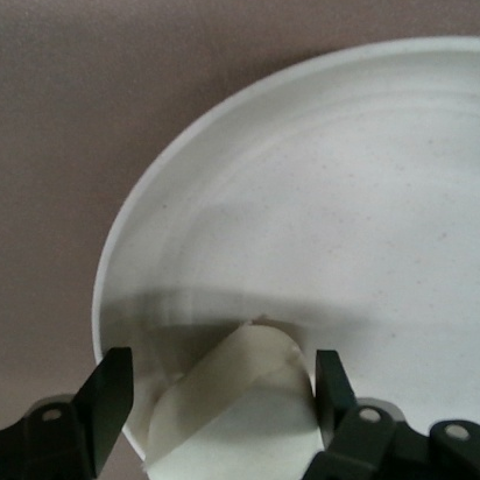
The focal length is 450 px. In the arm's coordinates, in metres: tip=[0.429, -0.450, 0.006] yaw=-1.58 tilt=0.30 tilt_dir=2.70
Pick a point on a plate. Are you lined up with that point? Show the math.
Plate: at (410, 224)
Going straight down, the gripper lands at: (222, 386)
Offset right in the picture: about 0.061 m
Offset up in the picture: about 0.062 m
Picture right, in the arm's axes = (cos(yaw), sin(yaw)) = (cos(-1.58), sin(-1.58)) = (-0.009, -1.000)
Picture up, in the arm's axes = (-sin(yaw), cos(yaw)) = (1.000, -0.009)
Move = offset right * picture right + offset up * picture up = 0.061 * (-0.009, -1.000) + 0.062 * (1.000, -0.009) = (0.061, -0.062) m
Goal = tip + move = (0.429, -0.450) + (0.061, -0.062) = (0.490, -0.512) m
Length of the move = sqrt(0.061^2 + (-0.062)^2) = 0.087 m
Lined up (within 0.02 m)? 0.087 >= 0.02, so no
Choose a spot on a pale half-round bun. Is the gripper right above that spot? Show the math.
Pale half-round bun: at (237, 409)
Going straight down, the gripper lands at: (222, 386)
Offset right in the picture: about 0.010 m
Offset up in the picture: about 0.016 m, after correcting for the viewing angle (in raw pixels, the point is below the landing spot)
Picture right, in the arm's axes = (cos(yaw), sin(yaw)) = (cos(-1.58), sin(-1.58)) = (-0.009, -1.000)
Picture up, in the arm's axes = (-sin(yaw), cos(yaw)) = (1.000, -0.009)
Move = offset right * picture right + offset up * picture up = 0.010 * (-0.009, -1.000) + 0.016 * (1.000, -0.009) = (0.016, -0.010) m
Goal = tip + move = (0.429, -0.450) + (0.016, -0.010) = (0.445, -0.460) m
Length of the move = sqrt(0.016^2 + (-0.010)^2) = 0.019 m
Lined up (within 0.02 m)? 0.019 < 0.02, so yes
